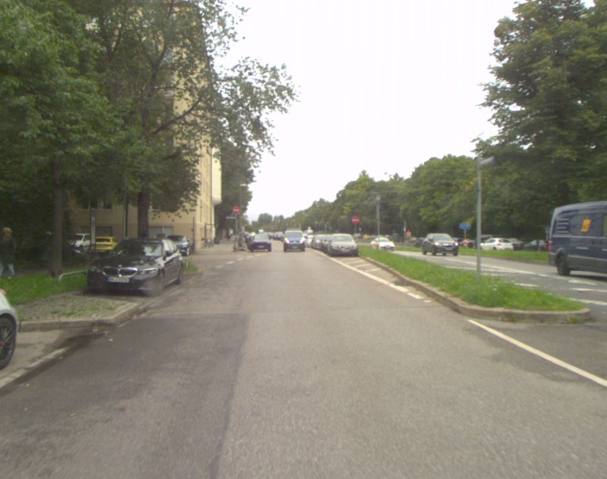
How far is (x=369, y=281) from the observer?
15334mm

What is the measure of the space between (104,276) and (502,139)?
23.4 m

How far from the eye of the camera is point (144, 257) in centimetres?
1478

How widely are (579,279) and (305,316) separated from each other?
1185cm

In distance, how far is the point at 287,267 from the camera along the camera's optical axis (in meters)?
21.4

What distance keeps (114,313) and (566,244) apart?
1534 cm

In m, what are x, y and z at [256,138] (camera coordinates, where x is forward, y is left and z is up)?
(22.21, 2.25, 4.64)

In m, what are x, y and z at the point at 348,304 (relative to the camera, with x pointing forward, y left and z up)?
(10.72, -0.93, -1.42)

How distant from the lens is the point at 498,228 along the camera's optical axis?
268 ft

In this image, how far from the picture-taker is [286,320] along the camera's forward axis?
362 inches

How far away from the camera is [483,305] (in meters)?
8.56

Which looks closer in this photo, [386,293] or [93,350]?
[93,350]

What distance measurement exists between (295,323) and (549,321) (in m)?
4.03

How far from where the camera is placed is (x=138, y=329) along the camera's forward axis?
335 inches

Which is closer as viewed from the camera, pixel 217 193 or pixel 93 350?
pixel 93 350

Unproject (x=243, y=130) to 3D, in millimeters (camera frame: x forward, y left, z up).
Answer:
(20160, 2563, 4554)

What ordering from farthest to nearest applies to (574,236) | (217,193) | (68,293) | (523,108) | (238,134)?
(217,193) > (523,108) > (238,134) > (574,236) > (68,293)

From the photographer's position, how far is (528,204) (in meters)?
68.0

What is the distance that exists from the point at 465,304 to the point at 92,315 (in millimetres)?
7004

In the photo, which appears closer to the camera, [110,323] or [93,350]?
[93,350]

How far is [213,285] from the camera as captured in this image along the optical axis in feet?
49.9

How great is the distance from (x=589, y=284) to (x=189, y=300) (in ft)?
38.2

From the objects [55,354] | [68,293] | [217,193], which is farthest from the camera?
[217,193]
